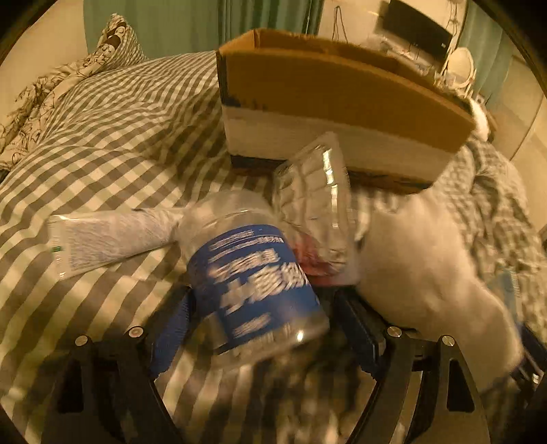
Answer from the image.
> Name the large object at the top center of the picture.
An open box
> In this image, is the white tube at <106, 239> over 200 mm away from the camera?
No.
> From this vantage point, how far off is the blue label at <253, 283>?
Around 86 mm.
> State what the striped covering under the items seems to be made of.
It seems to be made of fabric.
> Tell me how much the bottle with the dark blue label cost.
I can't tell from the photo how much it cost.
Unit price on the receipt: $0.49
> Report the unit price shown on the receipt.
The unit price is $0.49.
